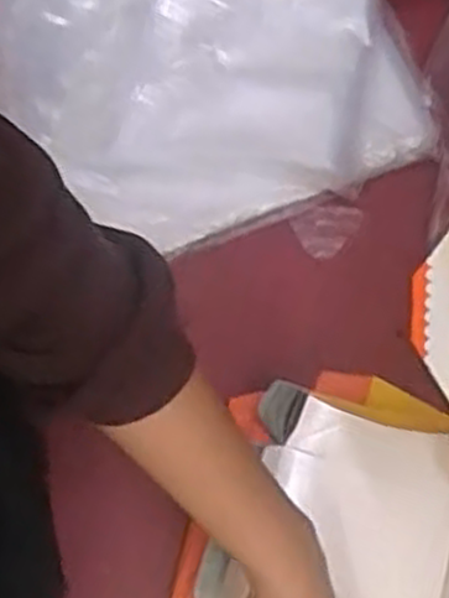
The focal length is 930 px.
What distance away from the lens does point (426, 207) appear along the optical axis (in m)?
0.631

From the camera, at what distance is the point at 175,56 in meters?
0.666

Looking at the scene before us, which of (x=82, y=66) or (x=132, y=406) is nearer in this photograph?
(x=132, y=406)

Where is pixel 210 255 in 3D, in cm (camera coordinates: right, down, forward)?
(-0.9, -3.0, 64.0)

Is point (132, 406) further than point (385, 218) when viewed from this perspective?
No

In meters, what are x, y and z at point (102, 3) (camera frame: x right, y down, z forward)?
(-0.093, -0.226, 0.704)

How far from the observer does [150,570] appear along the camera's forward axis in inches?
22.88

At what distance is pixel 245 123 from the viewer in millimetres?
638

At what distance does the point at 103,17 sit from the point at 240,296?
0.242 metres

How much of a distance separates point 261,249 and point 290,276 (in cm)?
2.7

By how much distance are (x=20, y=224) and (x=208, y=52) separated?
1.051 ft

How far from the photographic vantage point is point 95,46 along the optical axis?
2.233 feet

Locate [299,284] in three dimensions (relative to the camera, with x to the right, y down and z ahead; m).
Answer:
(0.052, -0.010, 0.632)

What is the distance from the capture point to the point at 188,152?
639 mm

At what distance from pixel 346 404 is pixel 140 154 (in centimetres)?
22.3

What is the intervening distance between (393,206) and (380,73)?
3.80 inches

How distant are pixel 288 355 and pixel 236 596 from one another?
17.0 centimetres

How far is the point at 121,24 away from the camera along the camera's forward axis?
69.1 cm

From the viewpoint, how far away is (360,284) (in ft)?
2.054

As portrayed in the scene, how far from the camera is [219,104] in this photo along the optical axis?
64.4 centimetres
